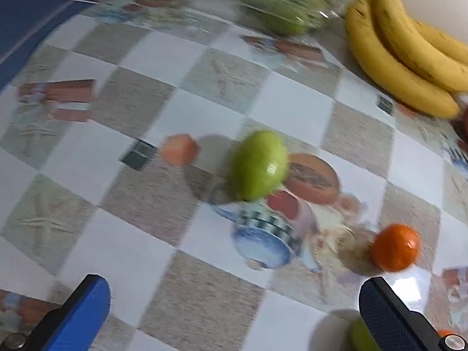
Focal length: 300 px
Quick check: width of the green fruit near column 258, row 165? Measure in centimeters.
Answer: 4.3 centimeters.
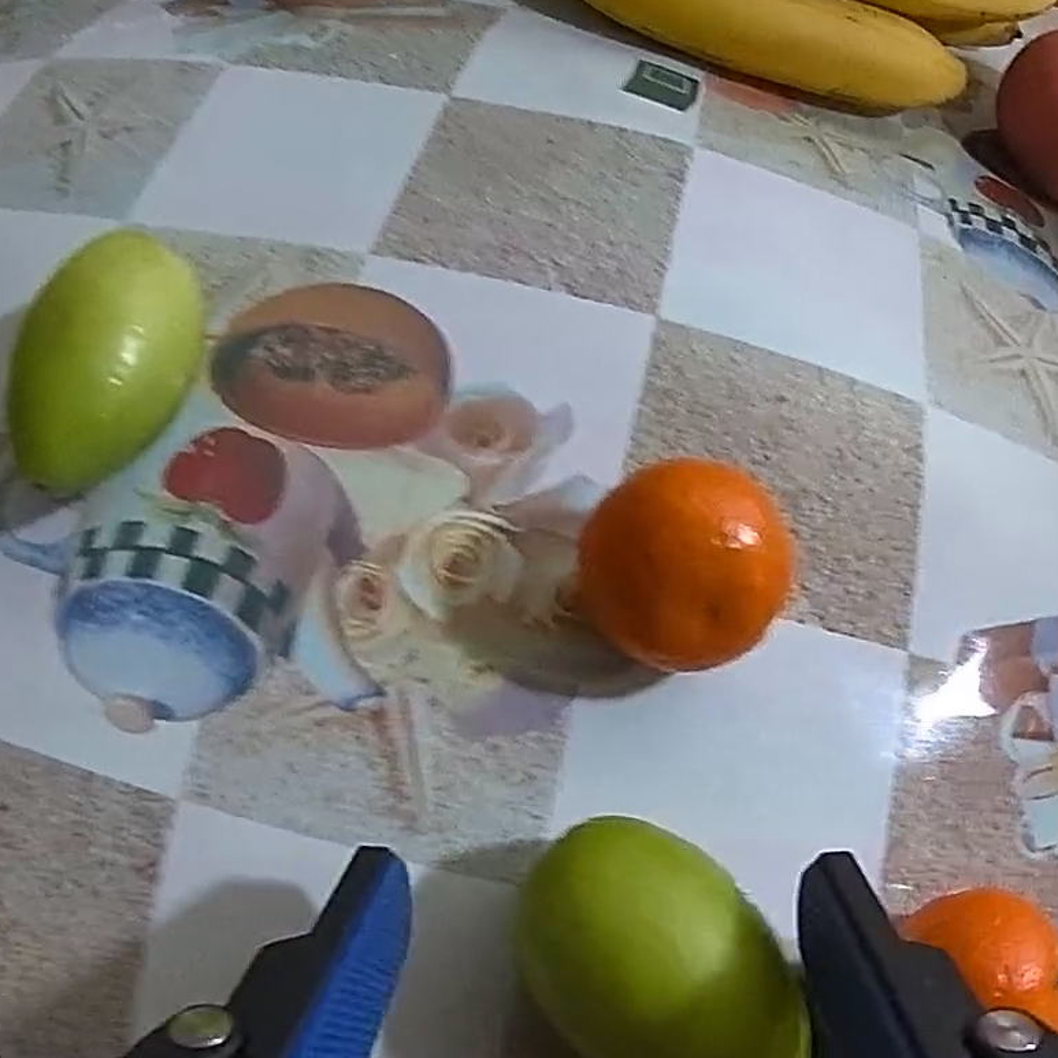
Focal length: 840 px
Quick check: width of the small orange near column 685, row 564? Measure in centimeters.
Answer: 3.6 centimeters.
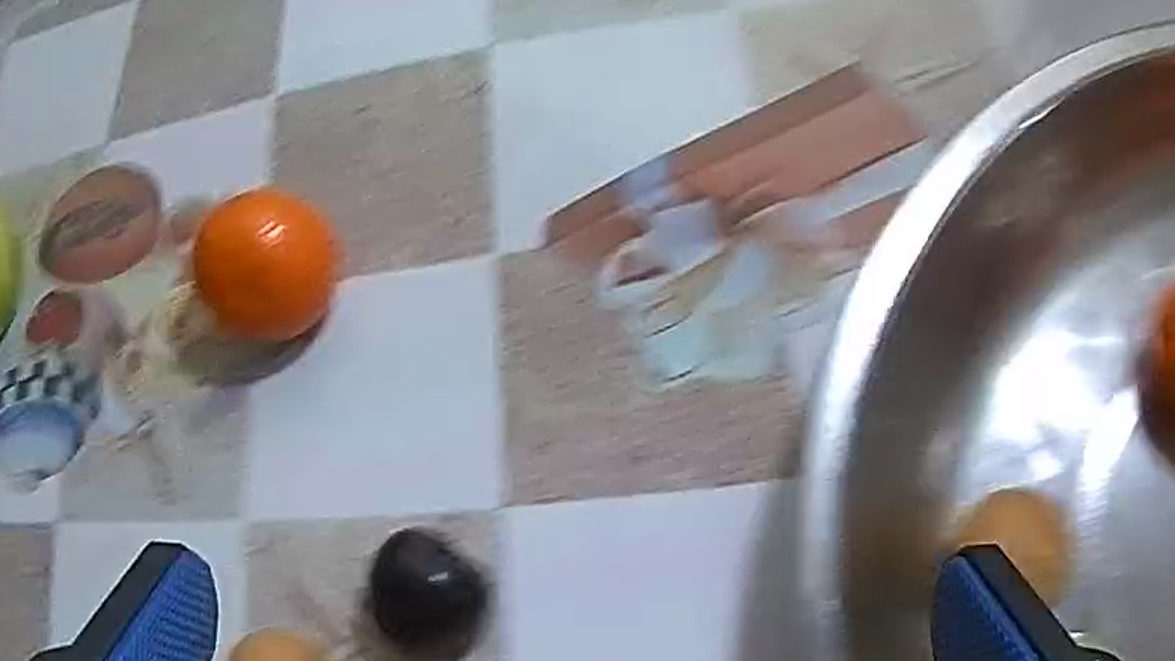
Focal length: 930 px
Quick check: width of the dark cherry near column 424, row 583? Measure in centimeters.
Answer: 2.6 centimeters.
